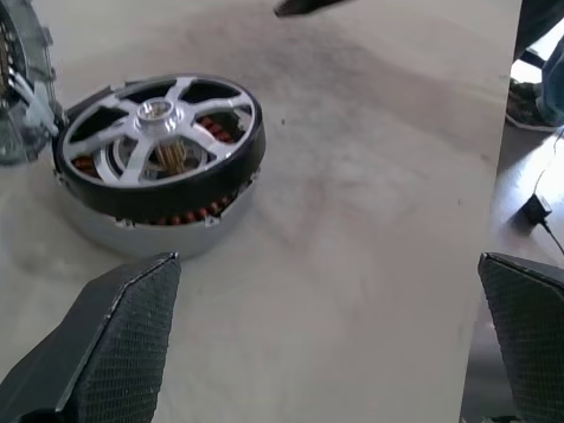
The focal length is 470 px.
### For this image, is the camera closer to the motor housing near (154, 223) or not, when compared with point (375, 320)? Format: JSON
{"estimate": true}

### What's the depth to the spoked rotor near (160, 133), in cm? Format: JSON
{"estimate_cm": 19.6}

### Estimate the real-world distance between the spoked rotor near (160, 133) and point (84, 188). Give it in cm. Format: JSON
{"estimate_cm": 3.8}

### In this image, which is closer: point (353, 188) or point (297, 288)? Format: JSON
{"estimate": "point (297, 288)"}

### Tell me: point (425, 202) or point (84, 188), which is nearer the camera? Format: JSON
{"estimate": "point (84, 188)"}

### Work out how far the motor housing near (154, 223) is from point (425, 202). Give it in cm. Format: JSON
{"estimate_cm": 17.2}

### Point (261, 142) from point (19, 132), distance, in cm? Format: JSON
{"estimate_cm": 9.5}

